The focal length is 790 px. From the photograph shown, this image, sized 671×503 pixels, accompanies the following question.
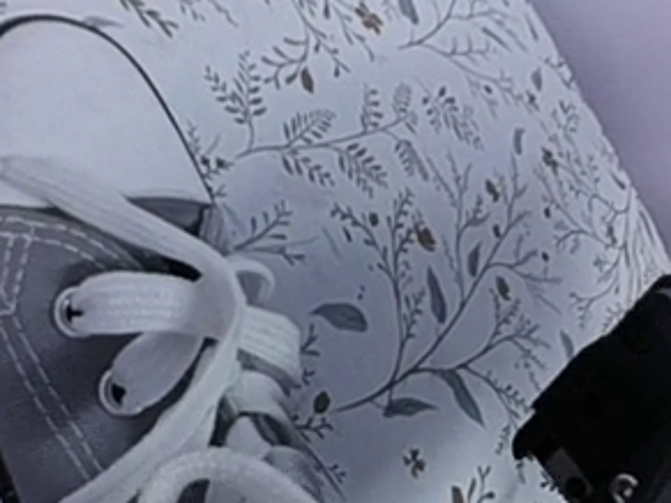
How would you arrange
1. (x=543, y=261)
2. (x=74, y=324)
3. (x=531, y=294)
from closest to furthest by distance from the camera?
(x=74, y=324) → (x=531, y=294) → (x=543, y=261)

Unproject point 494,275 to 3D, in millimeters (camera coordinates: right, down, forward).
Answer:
(72, 11, 354)

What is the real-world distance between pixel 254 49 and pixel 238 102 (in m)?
0.032

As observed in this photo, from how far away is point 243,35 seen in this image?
11.26 inches

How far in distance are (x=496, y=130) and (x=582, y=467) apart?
0.947 ft

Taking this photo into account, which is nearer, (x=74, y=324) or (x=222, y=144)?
(x=74, y=324)

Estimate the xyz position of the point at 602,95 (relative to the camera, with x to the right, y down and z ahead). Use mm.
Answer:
(217, -132, 616)

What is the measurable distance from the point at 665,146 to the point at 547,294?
11.53 inches

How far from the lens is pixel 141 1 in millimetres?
251

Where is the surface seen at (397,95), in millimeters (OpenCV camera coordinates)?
(28, -71, 354)

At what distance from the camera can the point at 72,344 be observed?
13.2 centimetres

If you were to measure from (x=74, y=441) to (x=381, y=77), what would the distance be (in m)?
0.256

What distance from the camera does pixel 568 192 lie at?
1.544ft

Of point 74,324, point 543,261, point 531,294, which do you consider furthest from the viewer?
point 543,261

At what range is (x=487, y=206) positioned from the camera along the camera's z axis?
37.6cm

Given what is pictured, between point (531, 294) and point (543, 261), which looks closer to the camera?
point (531, 294)

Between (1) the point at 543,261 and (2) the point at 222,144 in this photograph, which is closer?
(2) the point at 222,144

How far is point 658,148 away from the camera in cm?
60.8

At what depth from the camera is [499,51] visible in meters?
0.477

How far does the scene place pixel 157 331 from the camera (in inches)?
5.21

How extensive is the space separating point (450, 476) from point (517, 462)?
49mm

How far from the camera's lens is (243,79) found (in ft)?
0.901
